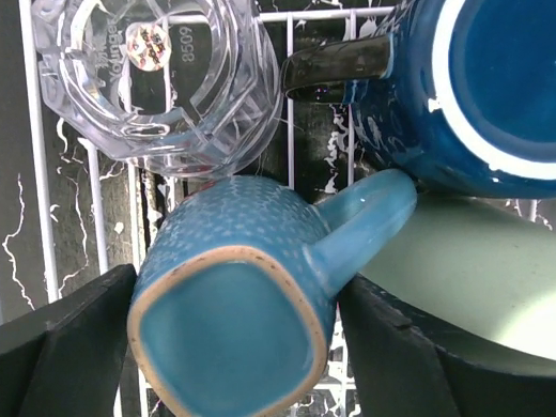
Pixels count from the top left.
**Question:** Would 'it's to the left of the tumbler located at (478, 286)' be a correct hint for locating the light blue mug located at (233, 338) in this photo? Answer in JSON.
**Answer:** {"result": "yes"}

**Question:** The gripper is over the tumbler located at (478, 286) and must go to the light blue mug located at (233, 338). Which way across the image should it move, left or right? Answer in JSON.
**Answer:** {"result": "left"}

